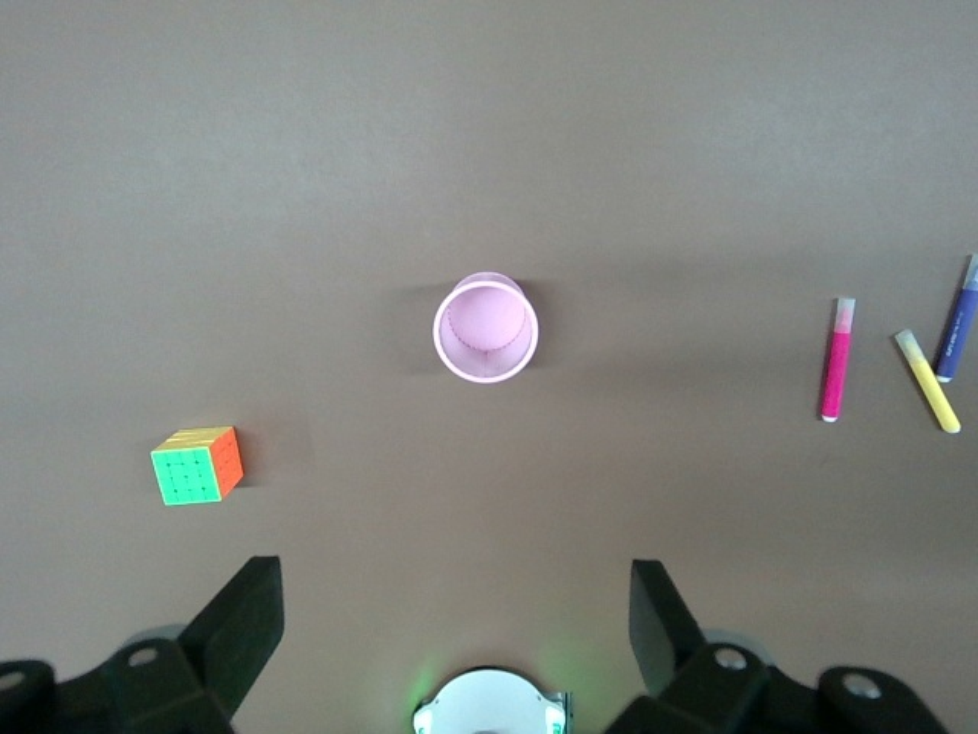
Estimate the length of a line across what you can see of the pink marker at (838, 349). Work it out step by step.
True size: about 13.0 cm
Opposite edges: (829, 421), (846, 299)
Size in the image = sqrt((846 - 829)^2 + (421 - 299)^2) = 123 px
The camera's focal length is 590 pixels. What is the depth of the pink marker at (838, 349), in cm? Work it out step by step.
Depth = focal length * true size / size in the image = 590 * 13.0 / 123 = 62.4 cm
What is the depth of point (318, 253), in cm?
58.6
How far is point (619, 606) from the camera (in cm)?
69.9
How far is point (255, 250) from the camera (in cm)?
58.5
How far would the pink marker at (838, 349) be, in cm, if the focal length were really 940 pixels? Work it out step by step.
Depth = focal length * true size / size in the image = 940 * 13.0 / 123 = 99.3 cm
